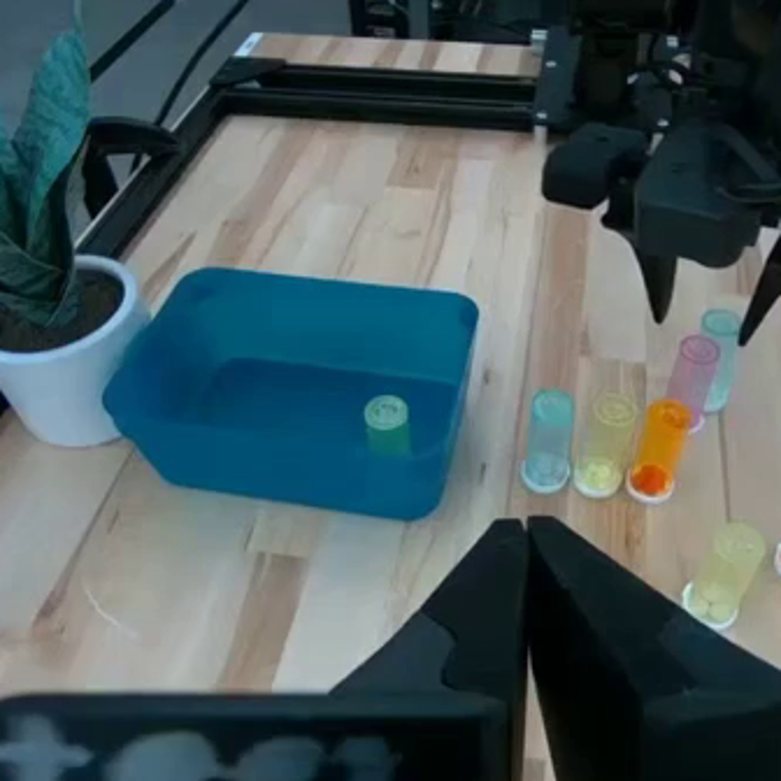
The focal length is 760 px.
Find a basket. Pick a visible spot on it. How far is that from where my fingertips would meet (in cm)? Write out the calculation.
Where the fingertips would meet: at (532, 552), depth ≈ 11.0 cm
Basket: at (307, 391), depth ≈ 47.7 cm
Ahead = object depth - fingertip depth = 47.7 - 11.0 = 36.7 cm
Right of the fingertips ≈ -10.8 cm
Down from the fingertips ≈ -3.8 cm
Distance = √(ahead² + right² + down²) = √(36.7² + (-10.8)² + (-3.8)²) = 38.4 cm
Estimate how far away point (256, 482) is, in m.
0.41
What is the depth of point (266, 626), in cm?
37.3
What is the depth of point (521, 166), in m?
0.66
